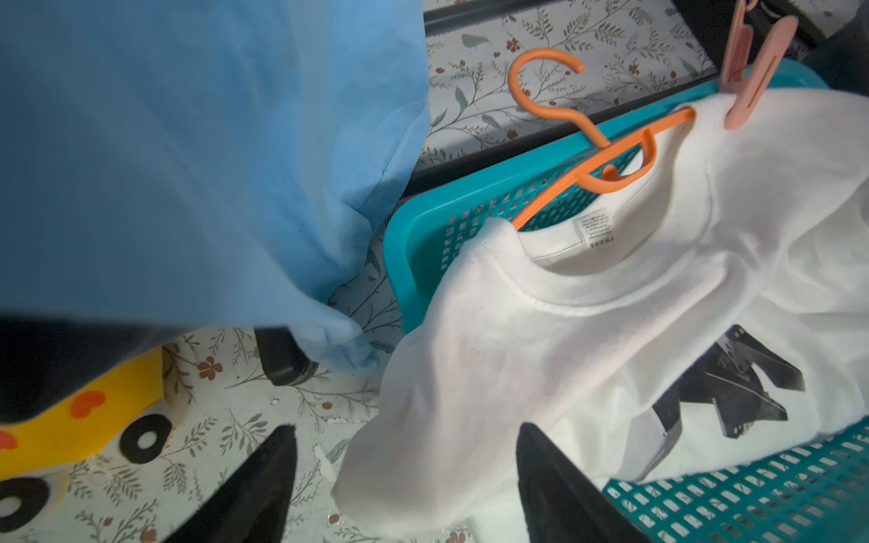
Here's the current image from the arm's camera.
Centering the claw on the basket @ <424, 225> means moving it 6 millimetres to the right and 26 millimetres up.
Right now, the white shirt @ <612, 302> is 140 millimetres from the gripper tips.
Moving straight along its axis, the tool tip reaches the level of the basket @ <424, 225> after 116 millimetres.
